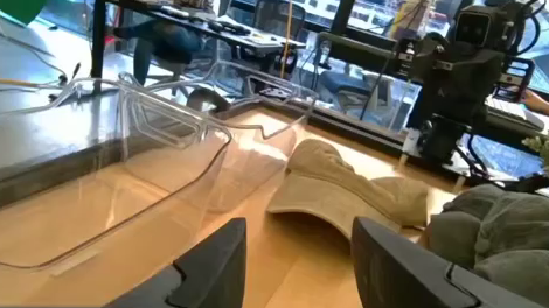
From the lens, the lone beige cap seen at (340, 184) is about 43.8 cm away.
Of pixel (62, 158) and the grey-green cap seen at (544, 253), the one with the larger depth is pixel (62, 158).
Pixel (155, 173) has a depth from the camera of 41.6 cm.
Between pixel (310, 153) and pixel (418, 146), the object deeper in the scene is pixel (418, 146).
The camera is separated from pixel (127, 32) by 283.8 cm.
